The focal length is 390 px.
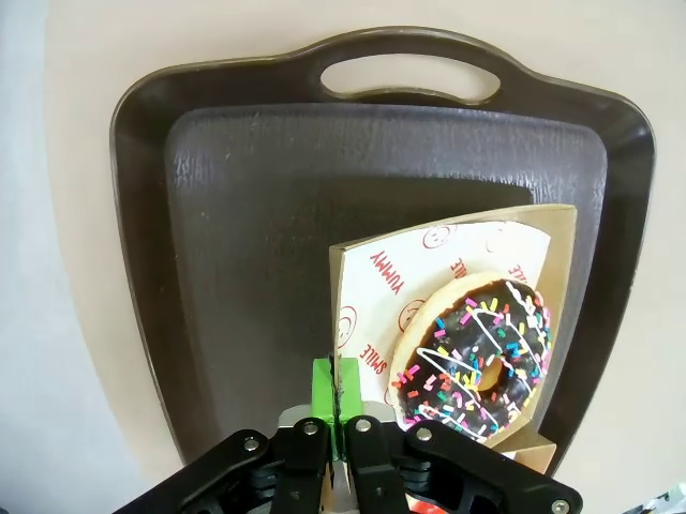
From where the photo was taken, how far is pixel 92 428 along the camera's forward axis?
265mm

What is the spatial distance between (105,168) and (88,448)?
0.857 ft

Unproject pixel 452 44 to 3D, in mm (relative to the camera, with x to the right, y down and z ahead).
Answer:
(47, -92, 142)

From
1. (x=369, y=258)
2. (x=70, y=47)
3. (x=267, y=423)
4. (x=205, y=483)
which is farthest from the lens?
(x=267, y=423)

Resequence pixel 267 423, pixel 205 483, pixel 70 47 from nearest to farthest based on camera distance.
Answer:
pixel 205 483 < pixel 70 47 < pixel 267 423

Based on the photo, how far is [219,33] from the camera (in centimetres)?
16.8

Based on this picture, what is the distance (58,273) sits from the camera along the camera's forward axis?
21.3cm

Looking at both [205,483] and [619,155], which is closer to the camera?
[205,483]

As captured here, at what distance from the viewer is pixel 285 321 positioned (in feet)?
0.727

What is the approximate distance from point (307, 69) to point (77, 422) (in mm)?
330

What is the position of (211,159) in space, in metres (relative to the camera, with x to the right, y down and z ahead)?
(-0.068, -0.054, 0.189)

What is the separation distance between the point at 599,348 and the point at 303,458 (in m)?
0.215

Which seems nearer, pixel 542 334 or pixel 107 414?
pixel 542 334

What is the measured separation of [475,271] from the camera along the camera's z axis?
0.163 m

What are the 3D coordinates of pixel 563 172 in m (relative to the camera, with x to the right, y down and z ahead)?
(0.125, -0.051, 0.192)

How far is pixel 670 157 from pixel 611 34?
0.306 ft

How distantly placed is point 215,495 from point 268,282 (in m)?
0.141

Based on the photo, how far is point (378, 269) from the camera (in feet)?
0.478

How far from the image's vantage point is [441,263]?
0.510 ft

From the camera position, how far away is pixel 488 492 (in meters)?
0.078

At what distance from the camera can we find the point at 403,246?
14.6 centimetres

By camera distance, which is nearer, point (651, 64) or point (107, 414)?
point (651, 64)

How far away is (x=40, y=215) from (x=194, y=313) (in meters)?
0.127
